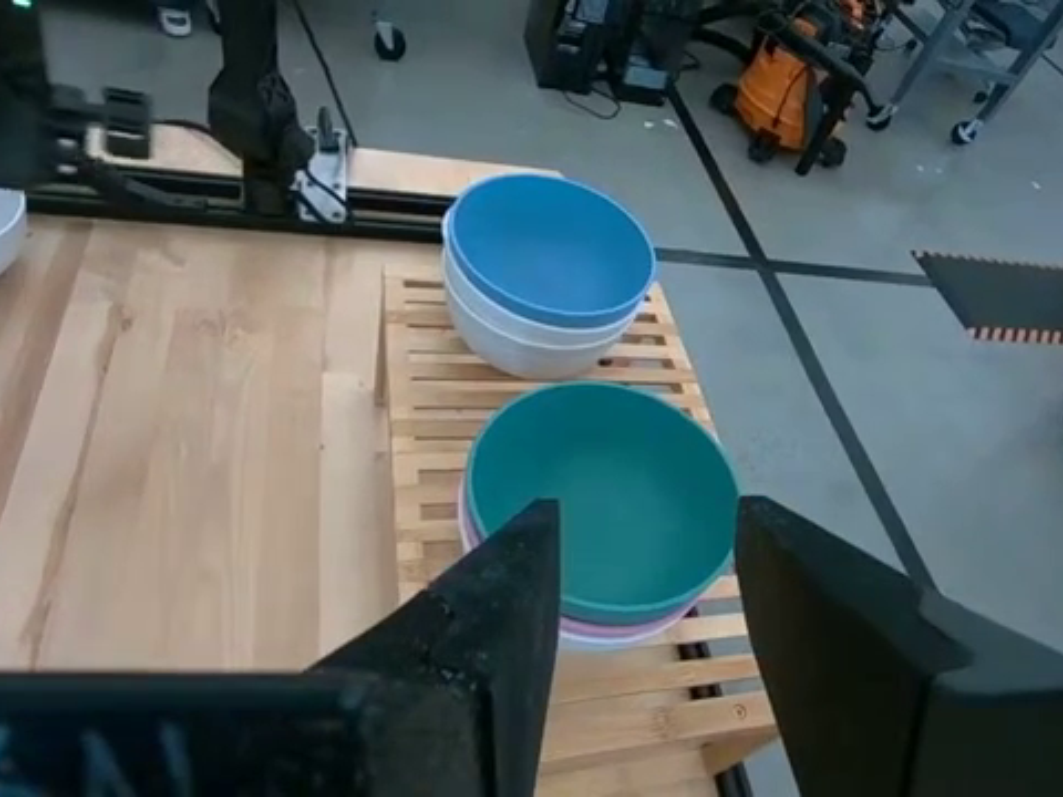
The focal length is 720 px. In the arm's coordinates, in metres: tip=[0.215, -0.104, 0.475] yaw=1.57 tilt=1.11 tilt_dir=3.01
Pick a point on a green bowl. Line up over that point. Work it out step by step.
Green bowl: pixel (585, 443)
Where the gripper would land: below the picture
Gap right in the picture ~ 0.060 m
Gap up in the picture ~ 0.217 m
Picture right, in the arm's axes = (cos(yaw), sin(yaw)) = (cos(1.57), sin(1.57)) = (0.001, 1.000)
Picture up, in the arm's axes = (-sin(yaw), cos(yaw)) = (-1.000, 0.001)
Move = gap right * picture right + gap up * picture up = 0.060 * (0.001, 1.000) + 0.217 * (-1.000, 0.001) = (-0.217, 0.060) m
Target = tip + move = (0.215, -0.104) + (-0.217, 0.060) = (-0.002, -0.044) m
Length of the move = sqrt((-0.217)**2 + 0.060**2) = 0.225 m
Lined up before the move (within 0.02 m)? 0.225 >= 0.02, so no
